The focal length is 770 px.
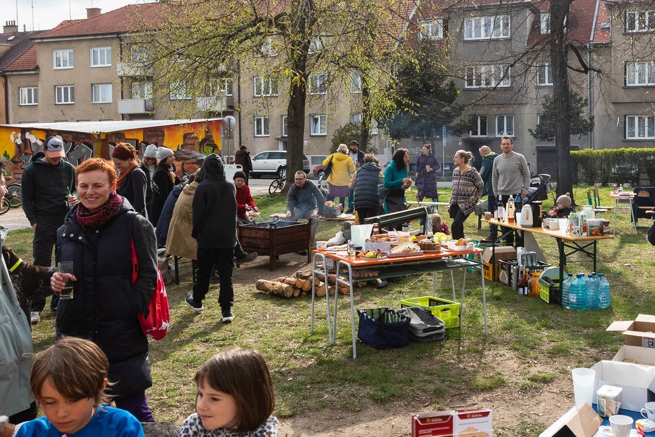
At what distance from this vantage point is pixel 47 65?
4273 cm

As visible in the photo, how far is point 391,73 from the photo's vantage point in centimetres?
2015

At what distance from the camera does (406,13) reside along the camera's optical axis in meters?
16.4

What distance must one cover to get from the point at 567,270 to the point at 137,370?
26.1 ft

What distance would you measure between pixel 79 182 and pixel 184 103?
686 inches

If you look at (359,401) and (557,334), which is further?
(557,334)

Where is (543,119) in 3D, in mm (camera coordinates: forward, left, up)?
(33757, -9419, 4268)

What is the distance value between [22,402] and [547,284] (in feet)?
22.4

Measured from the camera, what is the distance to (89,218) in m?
4.14

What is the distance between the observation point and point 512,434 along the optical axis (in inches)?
200

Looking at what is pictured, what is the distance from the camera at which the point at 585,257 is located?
12087mm

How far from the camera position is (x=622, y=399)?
11.8 ft

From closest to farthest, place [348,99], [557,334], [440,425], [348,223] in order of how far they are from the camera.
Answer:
[440,425]
[557,334]
[348,223]
[348,99]

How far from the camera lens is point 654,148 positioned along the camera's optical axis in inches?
1129

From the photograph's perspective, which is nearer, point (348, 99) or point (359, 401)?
point (359, 401)

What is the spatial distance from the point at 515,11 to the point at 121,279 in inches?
381

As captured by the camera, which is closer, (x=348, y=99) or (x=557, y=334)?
(x=557, y=334)

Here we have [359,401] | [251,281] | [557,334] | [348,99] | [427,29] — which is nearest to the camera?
[359,401]

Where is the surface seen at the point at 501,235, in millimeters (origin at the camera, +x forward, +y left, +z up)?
(13051, -2945, -288)

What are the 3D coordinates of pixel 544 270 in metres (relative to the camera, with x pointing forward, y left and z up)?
(9.46, -2.67, -0.65)

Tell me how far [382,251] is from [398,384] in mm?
1729

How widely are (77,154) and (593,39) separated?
21900mm

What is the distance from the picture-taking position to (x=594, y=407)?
3.55 metres
